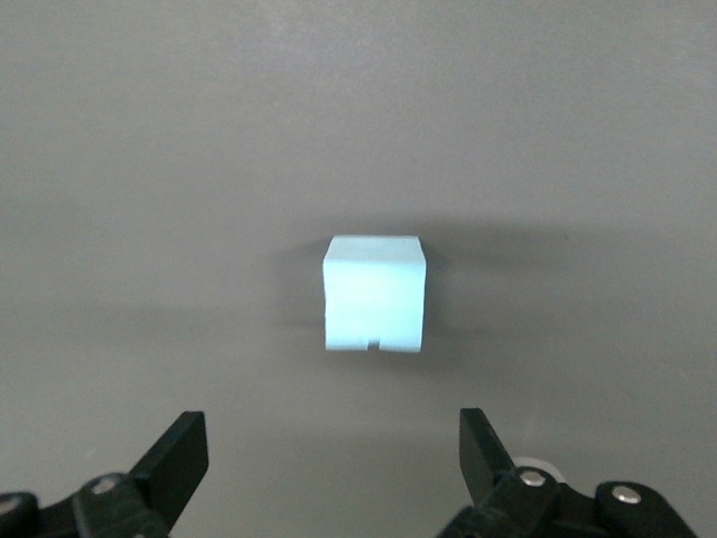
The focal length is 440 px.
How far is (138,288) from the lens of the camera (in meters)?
0.328

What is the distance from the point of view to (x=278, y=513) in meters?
0.393

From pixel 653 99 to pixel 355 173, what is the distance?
0.641 ft

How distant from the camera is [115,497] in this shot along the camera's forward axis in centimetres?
10.0

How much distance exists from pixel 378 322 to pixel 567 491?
163 mm

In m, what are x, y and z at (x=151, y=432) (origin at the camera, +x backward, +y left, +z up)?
(-0.370, 0.180, -0.136)

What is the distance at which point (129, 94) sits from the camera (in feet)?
0.934

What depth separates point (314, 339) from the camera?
336 mm

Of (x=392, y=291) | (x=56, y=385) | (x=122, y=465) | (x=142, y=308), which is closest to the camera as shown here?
(x=392, y=291)

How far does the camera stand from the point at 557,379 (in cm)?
33.8

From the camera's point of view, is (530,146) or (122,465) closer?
(530,146)

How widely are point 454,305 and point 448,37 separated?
17.9 centimetres

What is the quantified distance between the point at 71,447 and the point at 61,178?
23.6 cm

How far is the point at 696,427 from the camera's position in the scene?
347 millimetres

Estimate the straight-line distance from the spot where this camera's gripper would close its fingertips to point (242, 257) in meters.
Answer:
0.187

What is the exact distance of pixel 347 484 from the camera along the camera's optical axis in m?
0.379

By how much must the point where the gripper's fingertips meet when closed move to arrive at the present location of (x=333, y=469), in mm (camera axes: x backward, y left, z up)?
(-210, 15, -107)

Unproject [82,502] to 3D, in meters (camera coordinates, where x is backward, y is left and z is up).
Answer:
(-0.099, 0.064, -0.053)

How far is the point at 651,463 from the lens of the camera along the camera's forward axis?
1.180 feet

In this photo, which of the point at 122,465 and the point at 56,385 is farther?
the point at 122,465

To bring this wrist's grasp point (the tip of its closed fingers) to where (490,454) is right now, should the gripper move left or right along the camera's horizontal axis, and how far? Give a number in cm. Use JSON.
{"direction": "right", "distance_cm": 4.6}

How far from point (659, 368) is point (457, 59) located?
0.274 meters

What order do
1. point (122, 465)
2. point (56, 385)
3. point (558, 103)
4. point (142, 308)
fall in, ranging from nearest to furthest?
1. point (558, 103)
2. point (142, 308)
3. point (56, 385)
4. point (122, 465)

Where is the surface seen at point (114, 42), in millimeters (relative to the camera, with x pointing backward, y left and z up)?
(-275, 158, 148)

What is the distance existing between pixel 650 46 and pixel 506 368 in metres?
0.234

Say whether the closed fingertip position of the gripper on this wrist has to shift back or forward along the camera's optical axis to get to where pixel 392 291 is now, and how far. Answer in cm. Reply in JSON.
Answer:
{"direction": "forward", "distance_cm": 9.1}

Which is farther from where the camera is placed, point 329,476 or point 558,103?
point 329,476
